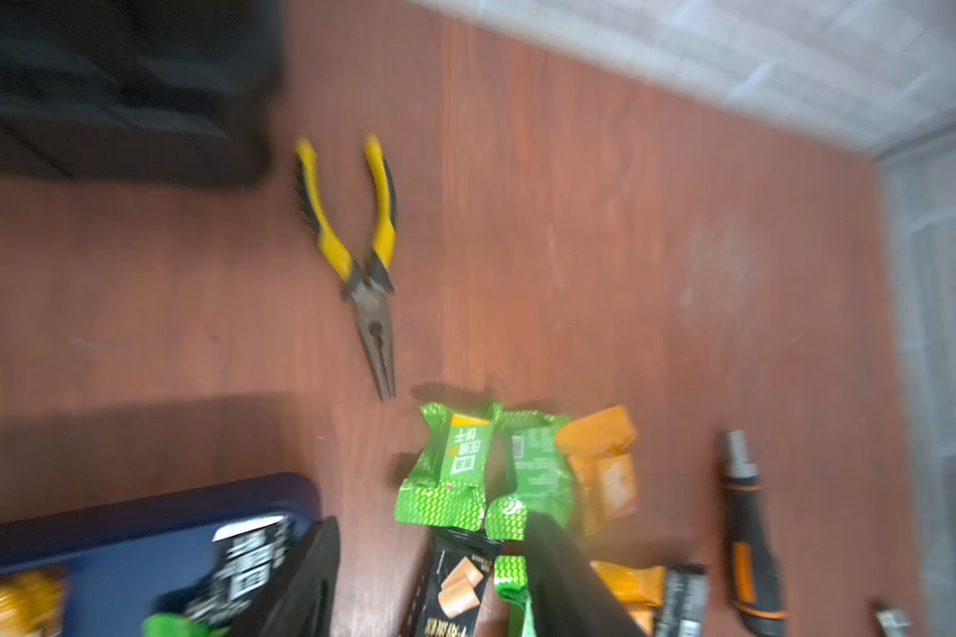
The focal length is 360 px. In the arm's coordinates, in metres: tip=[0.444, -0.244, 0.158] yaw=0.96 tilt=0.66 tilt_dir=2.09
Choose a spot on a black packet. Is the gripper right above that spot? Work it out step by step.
Black packet: pixel (455, 544)
Going straight down, the gripper lands at: (366, 430)
Gap right in the picture ≈ 0.057 m
Gap up in the picture ≈ -0.070 m
Picture right, in the arm's axes = (cos(yaw), sin(yaw)) = (cos(0.96), sin(0.96)) = (0.574, 0.819)
Picture up, in the arm's axes = (-sin(yaw), cos(yaw)) = (-0.819, 0.574)
Move = gap right × picture right + gap up × picture up = 0.057 × (0.574, 0.819) + (-0.070) × (-0.819, 0.574) = (0.090, 0.007) m
Target = tip + move = (0.444, -0.244) + (0.090, 0.007) = (0.534, -0.237) m
Length of the move = √(0.090² + 0.007²) = 0.090 m
Lined up (within 0.02 m)? 0.090 ≥ 0.02, so no
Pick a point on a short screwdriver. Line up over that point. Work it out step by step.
Short screwdriver: pixel (752, 573)
Going straight down, the gripper lands at: (366, 430)
Gap right in the picture ≈ 0.308 m
Gap up in the picture ≈ -0.120 m
Picture right, in the arm's axes = (cos(yaw), sin(yaw)) = (cos(0.96), sin(0.96)) = (0.574, 0.819)
Picture up, in the arm's axes = (-sin(yaw), cos(yaw)) = (-0.819, 0.574)
Move = gap right × picture right + gap up × picture up = 0.308 × (0.574, 0.819) + (-0.120) × (-0.819, 0.574) = (0.275, 0.183) m
Target = tip + move = (0.444, -0.244) + (0.275, 0.183) = (0.719, -0.061) m
Length of the move = √(0.275² + 0.183²) = 0.330 m
Lined up already (within 0.02 m)? 0.330 ≥ 0.02, so no
